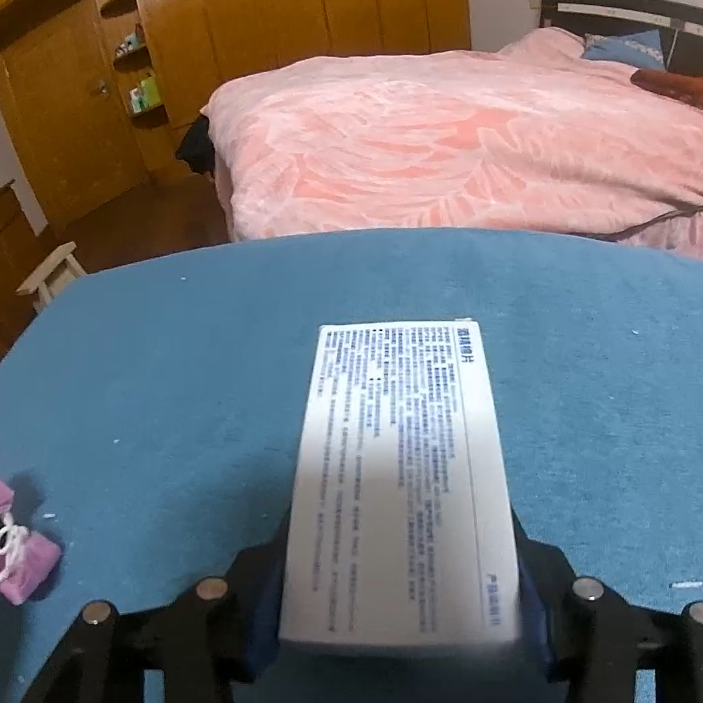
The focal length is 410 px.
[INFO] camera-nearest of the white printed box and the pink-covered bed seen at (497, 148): the white printed box
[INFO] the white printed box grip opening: 5.4 cm
